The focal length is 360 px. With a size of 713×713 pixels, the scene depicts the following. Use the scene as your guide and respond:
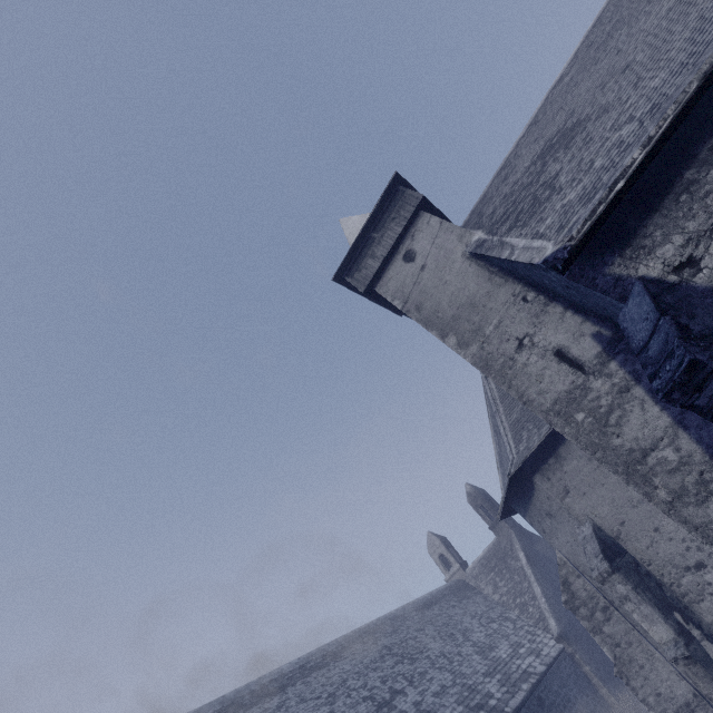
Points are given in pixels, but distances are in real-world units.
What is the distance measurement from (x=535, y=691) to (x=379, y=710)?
258 inches

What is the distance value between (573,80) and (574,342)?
25.4ft

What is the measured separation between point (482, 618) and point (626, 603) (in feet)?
48.4

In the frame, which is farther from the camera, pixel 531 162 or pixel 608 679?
pixel 608 679

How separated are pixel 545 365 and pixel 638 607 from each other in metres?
6.46

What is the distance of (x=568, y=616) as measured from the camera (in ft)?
64.2

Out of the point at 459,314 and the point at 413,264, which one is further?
the point at 413,264

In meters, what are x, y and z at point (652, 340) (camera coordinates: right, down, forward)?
(3.79, -0.21, 4.57)

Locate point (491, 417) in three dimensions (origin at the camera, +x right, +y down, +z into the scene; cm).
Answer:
(568, 255, 1497)

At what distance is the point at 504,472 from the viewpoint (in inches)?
543

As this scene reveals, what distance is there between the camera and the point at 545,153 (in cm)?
906

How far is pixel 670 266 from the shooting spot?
505cm

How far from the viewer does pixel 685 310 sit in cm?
450

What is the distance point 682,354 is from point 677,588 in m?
8.76

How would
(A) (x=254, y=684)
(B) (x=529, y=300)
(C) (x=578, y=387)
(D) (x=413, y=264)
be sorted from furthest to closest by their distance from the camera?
(A) (x=254, y=684)
(D) (x=413, y=264)
(B) (x=529, y=300)
(C) (x=578, y=387)

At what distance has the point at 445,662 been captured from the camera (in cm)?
1619

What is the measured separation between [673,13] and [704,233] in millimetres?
5387

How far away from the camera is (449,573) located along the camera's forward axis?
28594 millimetres

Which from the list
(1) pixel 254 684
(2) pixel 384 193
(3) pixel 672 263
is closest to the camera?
(3) pixel 672 263

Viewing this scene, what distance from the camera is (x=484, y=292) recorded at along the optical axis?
31.7 feet

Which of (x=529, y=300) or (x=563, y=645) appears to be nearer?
(x=529, y=300)

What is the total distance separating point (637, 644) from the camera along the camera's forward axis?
35.0 ft

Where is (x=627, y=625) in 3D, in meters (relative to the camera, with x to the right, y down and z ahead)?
(8.32, 8.25, 10.93)
